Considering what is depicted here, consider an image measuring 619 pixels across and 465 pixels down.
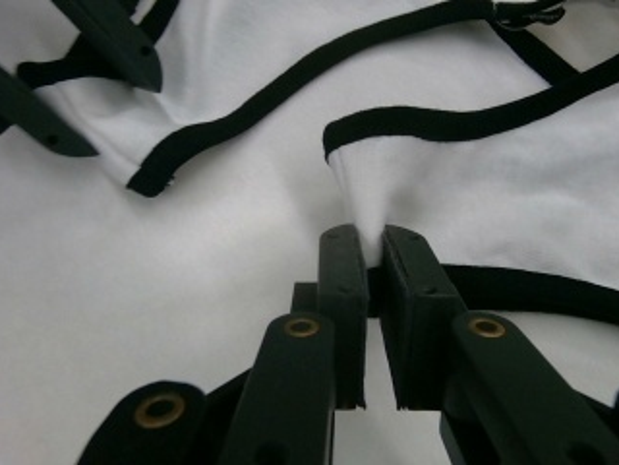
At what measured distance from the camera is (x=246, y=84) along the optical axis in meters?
0.165

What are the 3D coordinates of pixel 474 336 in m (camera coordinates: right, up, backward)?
(0.026, -0.016, -0.064)

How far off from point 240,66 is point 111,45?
47 millimetres

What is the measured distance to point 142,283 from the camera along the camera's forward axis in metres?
0.139

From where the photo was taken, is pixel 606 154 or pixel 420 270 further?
pixel 606 154

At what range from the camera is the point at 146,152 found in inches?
5.63

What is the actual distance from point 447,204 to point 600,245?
0.166 ft

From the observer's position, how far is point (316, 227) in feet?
0.463

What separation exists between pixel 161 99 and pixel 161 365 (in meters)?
0.095

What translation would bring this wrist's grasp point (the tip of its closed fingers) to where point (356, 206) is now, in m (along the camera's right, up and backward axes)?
(-0.001, 0.013, -0.001)

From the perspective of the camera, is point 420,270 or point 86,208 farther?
point 86,208

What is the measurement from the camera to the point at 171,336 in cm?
13.4

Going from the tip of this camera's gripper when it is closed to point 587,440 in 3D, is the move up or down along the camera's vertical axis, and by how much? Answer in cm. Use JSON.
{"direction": "down", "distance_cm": 1.7}

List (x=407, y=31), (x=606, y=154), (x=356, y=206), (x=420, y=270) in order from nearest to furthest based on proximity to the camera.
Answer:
1. (x=420, y=270)
2. (x=356, y=206)
3. (x=606, y=154)
4. (x=407, y=31)

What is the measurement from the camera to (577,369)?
0.350ft

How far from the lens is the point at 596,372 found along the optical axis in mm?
106

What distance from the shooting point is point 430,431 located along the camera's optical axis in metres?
0.125

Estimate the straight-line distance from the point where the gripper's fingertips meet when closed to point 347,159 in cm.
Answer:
2.8

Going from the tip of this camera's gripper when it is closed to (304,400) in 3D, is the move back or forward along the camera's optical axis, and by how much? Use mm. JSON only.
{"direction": "back", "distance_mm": 59}

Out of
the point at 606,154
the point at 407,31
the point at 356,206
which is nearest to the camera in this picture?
the point at 356,206

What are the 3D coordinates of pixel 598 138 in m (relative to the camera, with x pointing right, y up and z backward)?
(0.096, 0.031, -0.134)

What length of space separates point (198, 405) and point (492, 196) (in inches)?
4.10

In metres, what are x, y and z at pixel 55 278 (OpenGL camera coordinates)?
(-0.081, -0.015, -0.138)

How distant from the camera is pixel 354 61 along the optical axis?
17.1 centimetres

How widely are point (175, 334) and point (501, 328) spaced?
101 mm

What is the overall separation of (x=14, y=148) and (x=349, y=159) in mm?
120
